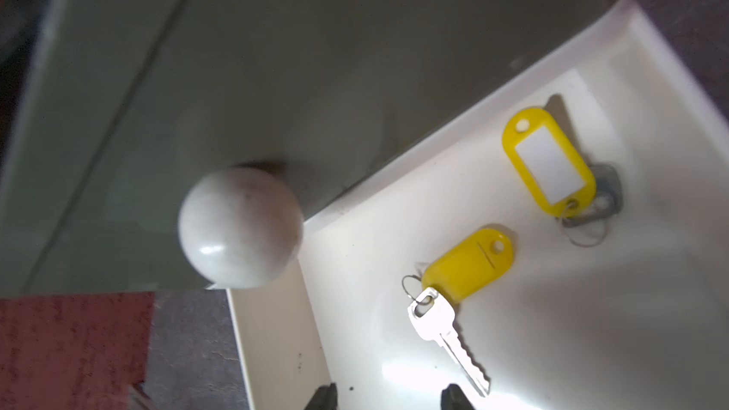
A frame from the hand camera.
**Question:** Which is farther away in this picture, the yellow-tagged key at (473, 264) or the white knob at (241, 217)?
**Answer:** the yellow-tagged key

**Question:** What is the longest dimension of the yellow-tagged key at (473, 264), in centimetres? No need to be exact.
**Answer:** 4 cm

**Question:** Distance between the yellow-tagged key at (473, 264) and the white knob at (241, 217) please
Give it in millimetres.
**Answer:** 107 mm

